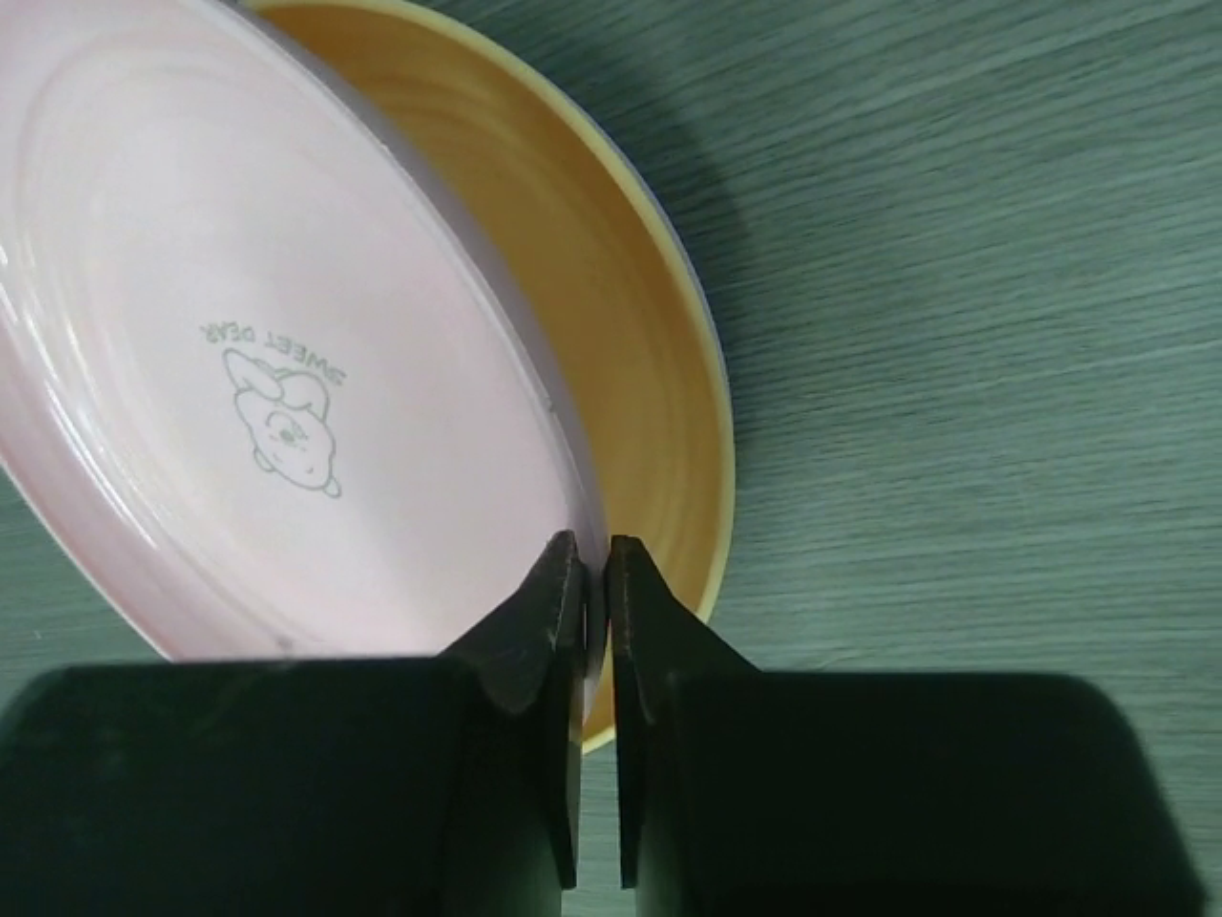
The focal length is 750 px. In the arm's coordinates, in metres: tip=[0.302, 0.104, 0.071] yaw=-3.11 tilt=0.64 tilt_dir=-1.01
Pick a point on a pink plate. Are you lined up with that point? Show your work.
Pink plate: at (291, 425)
Going straight down, the gripper lands at: (665, 475)
Offset right in the picture ≈ -0.081 m
Offset up in the picture ≈ 0.016 m
Picture right, in the arm's axes = (cos(yaw), sin(yaw)) = (cos(-3.11), sin(-3.11)) = (-1.000, -0.032)
Picture up, in the arm's axes = (-sin(yaw), cos(yaw)) = (0.032, -1.000)
Move = offset right * picture right + offset up * picture up = -0.081 * (-1.000, -0.032) + 0.016 * (0.032, -1.000) = (0.082, -0.013) m
Goal = tip + move = (0.302, 0.104) + (0.082, -0.013) = (0.384, 0.091) m
Distance to move = sqrt(0.082^2 + (-0.013)^2) = 0.083 m
Lined up (within 0.02 m)? 0.083 >= 0.02, so no
